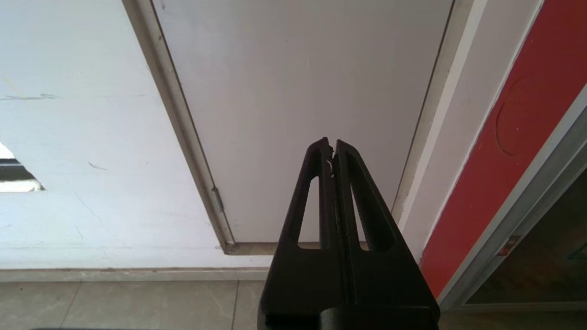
Camera-to-point (365, 105) range? [centimetres]
=> 63.4
nearer the camera? point (11, 119) or point (55, 58)
=> point (55, 58)
From where this photo was taken, how far away is point (185, 76)? [centimetres]
=> 59.1
Between point (238, 194) and point (11, 82), which is nearer the lens?
=> point (11, 82)
i need the depth for point (390, 106)
[centimetres]
=> 63.6
What is the direct line distance between point (185, 76) and point (11, 119)? [centimetres]
=> 35.1
